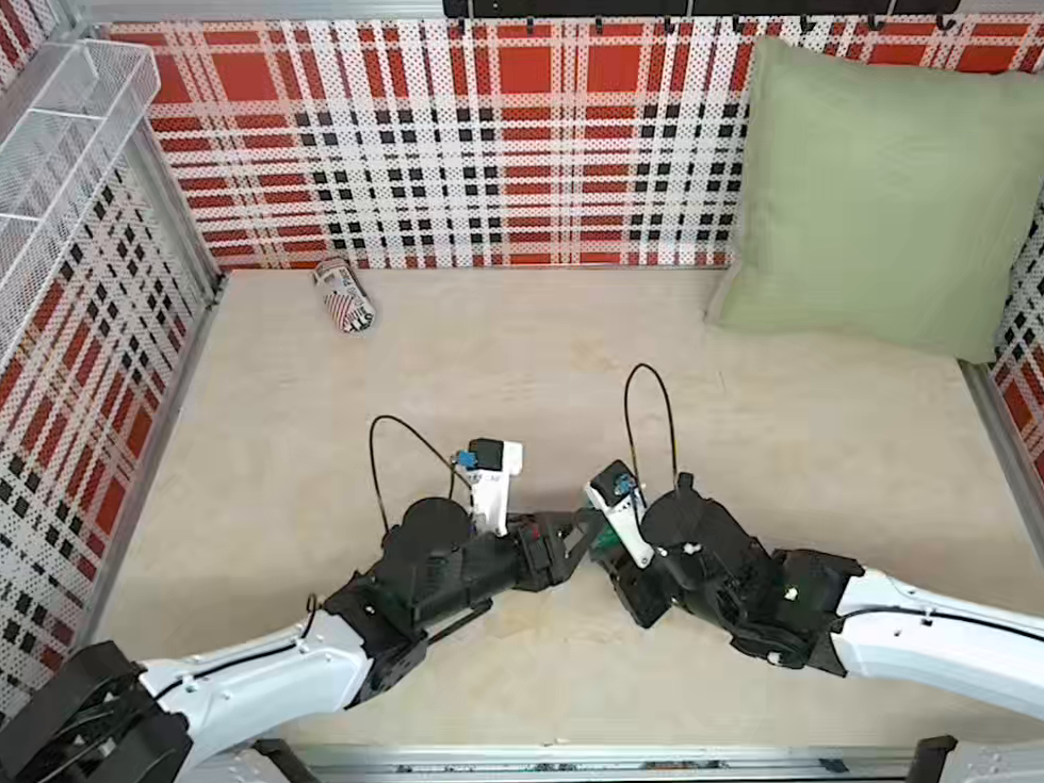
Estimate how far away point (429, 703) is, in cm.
83.9
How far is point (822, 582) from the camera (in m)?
0.578
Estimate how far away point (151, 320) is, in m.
1.138
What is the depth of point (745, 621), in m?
0.599
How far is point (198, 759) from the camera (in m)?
0.474
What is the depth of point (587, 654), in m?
0.873
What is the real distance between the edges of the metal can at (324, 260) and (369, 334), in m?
0.156
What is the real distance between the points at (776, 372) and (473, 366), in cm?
43.7
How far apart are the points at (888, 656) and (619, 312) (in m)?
0.730
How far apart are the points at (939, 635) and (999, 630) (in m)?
0.036
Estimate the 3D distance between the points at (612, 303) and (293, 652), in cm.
76.2
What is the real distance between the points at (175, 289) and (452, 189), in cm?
45.6
